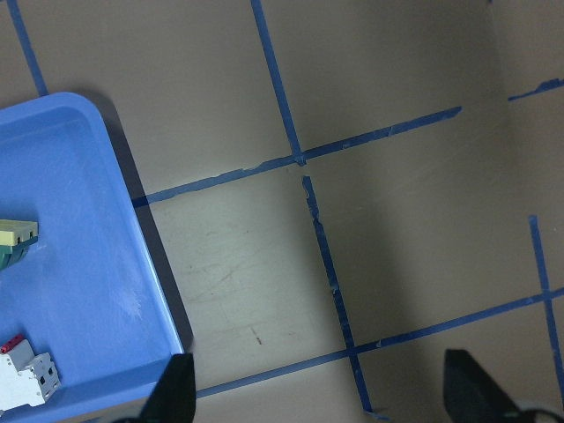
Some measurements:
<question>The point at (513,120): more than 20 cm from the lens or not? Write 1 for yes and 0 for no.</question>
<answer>1</answer>
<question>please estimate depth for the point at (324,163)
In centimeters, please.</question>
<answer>Roughly 44.9 cm.</answer>
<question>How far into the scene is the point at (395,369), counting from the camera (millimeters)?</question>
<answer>Roughly 493 mm.</answer>
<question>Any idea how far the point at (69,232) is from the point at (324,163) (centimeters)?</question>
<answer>Roughly 29.2 cm.</answer>
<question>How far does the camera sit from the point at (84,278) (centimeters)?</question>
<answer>Roughly 45.9 cm.</answer>
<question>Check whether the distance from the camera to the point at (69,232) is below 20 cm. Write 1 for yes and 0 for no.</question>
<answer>0</answer>
